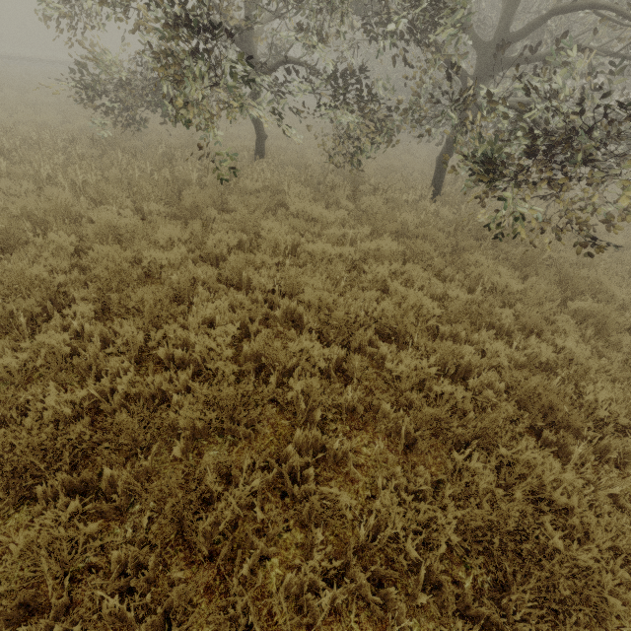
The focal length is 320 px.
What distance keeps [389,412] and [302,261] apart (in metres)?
3.55

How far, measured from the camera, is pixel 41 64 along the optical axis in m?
26.7

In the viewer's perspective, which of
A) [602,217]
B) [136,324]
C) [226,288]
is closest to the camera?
[136,324]

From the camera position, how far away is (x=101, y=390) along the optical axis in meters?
3.43

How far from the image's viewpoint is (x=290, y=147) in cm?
1414

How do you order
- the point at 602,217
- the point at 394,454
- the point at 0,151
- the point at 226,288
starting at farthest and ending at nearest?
1. the point at 602,217
2. the point at 0,151
3. the point at 226,288
4. the point at 394,454

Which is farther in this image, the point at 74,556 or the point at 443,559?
the point at 443,559

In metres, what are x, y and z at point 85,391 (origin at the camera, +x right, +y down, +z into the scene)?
(-2.37, 0.79, 3.25)

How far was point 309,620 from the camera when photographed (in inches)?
90.5

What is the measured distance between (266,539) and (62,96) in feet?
79.3

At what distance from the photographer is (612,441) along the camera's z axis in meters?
3.71

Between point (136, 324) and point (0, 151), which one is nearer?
point (136, 324)

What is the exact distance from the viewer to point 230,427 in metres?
3.39

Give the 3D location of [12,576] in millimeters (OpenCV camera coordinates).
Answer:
(-2258, 1942, 2350)

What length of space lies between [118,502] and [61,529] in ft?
1.69

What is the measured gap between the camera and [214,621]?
209 cm

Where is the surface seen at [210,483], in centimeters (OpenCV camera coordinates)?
(-88, 140, 263)

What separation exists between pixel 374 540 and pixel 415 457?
1.00 m

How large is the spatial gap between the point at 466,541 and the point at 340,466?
1.25 m

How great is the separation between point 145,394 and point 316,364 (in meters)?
1.95

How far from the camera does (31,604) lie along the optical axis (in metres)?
2.20

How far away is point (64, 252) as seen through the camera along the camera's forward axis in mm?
5246

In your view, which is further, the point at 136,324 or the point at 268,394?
the point at 136,324
